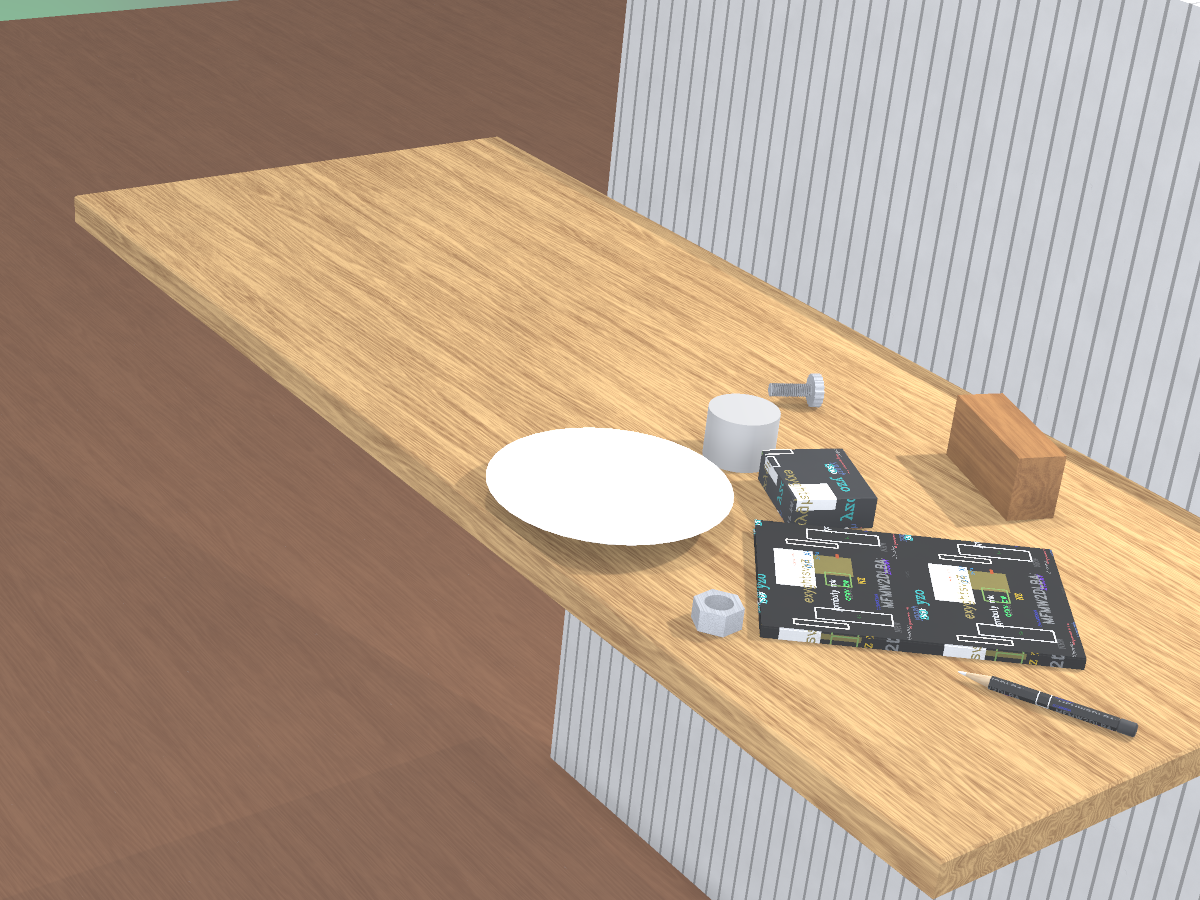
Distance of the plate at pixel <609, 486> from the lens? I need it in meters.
1.60 meters.
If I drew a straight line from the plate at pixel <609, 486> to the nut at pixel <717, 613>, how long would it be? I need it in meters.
0.21 meters.
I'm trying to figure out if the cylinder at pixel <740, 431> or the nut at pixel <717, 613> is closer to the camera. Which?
The nut.
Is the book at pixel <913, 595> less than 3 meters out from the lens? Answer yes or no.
Yes.
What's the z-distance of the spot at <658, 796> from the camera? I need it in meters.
2.68 meters.
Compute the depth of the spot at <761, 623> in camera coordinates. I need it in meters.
1.43 meters.
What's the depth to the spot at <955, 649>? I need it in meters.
1.43 meters.
